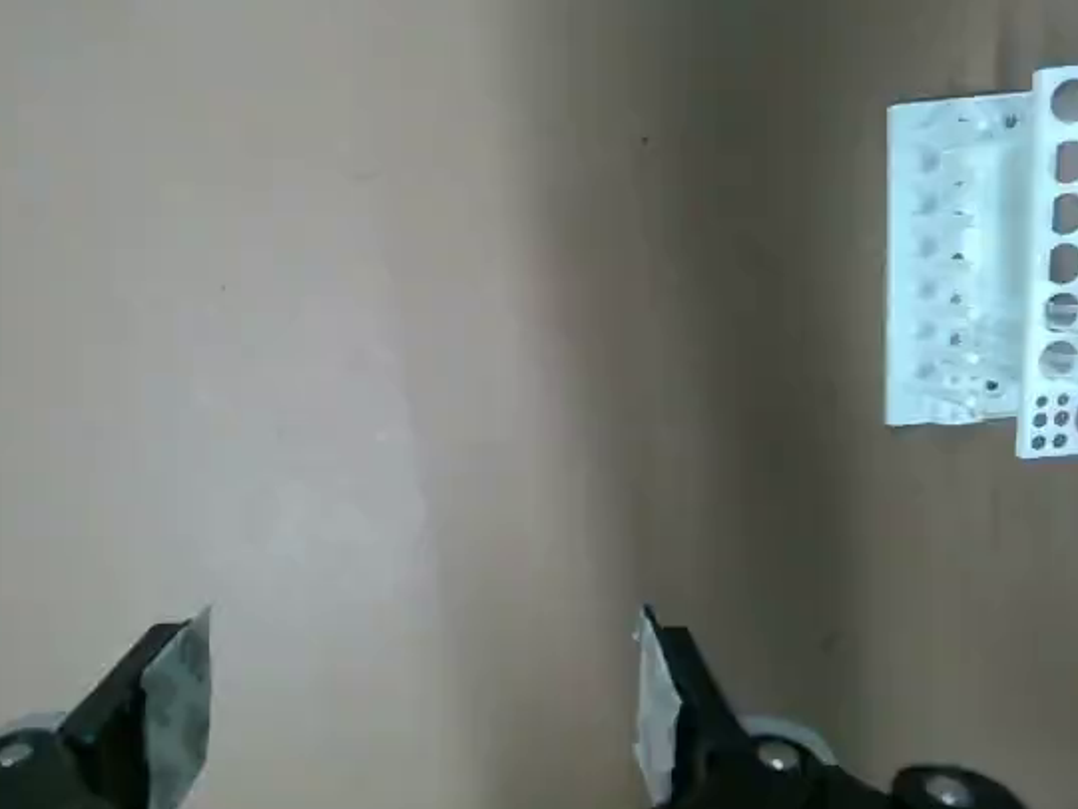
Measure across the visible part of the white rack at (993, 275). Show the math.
Real size ≈ 21.8 cm
Edge pixels: (994, 94), (994, 417)
Size in the image = 417 − 94 = 323 px
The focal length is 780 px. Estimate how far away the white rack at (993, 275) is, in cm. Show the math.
Depth = focal length × real size ÷ size in the image = 780 × 21.8 ÷ 323 = 52.6 cm
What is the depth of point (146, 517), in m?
0.558
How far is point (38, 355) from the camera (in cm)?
53.6
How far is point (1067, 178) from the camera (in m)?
0.436
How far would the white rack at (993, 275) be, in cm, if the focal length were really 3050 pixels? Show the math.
Depth = focal length × real size ÷ size in the image = 3050 × 21.8 ÷ 323 = 205.9 cm
